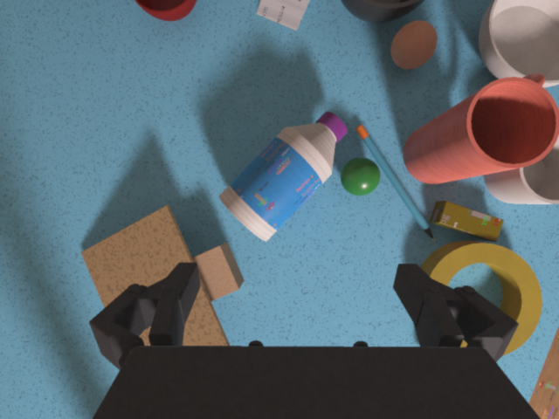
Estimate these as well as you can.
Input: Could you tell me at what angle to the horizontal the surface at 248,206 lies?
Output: About 2°.
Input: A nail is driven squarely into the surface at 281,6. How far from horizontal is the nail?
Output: About 77°.
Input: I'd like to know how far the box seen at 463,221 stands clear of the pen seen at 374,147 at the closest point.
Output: About 4 millimeters.
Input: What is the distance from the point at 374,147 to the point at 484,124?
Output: About 98 millimeters.
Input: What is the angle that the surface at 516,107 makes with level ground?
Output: About 90°.
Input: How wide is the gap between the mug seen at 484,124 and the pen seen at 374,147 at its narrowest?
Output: About 16 millimeters.
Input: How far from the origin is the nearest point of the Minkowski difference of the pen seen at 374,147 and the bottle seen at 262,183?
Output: About 27 millimeters.
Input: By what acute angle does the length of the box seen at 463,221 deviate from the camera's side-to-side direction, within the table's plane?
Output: About 19°.
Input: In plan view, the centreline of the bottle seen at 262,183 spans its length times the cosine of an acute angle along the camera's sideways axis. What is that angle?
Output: About 46°.
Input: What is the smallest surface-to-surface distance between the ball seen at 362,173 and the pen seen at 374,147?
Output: About 13 millimeters.
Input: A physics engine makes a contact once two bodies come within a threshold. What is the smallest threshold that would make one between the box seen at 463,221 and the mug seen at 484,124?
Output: About 19 millimeters.
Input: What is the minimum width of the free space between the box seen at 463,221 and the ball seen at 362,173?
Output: About 72 millimeters.
